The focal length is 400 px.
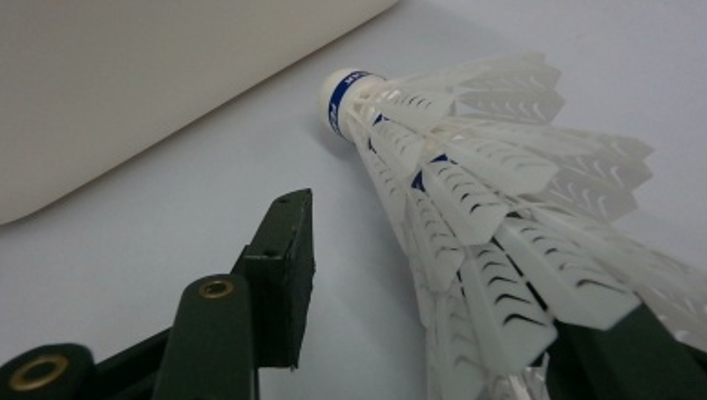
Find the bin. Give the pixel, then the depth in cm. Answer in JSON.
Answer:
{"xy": [103, 72], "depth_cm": 12.3}

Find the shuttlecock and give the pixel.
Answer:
(477, 161)

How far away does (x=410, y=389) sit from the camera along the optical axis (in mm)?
104

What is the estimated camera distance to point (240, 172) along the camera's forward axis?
15.3 centimetres

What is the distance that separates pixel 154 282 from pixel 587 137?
16.4cm

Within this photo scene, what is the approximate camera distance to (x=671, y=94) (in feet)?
0.548

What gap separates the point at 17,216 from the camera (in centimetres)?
13.6

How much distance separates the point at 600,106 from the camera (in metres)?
0.165

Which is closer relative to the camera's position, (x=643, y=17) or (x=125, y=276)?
(x=125, y=276)

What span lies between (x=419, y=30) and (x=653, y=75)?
0.357 feet

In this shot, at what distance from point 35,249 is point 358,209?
113 mm

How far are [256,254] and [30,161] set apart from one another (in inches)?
4.03

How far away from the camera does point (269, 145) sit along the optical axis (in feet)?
0.528

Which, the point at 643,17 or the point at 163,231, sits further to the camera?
the point at 643,17

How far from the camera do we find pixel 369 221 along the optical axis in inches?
5.35

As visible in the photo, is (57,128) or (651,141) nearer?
(57,128)

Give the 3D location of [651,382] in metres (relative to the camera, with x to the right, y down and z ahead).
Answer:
(0.038, 0.023, 0.050)

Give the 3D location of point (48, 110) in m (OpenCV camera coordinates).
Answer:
(-0.093, -0.027, 0.119)

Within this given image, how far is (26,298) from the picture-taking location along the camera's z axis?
4.91 inches
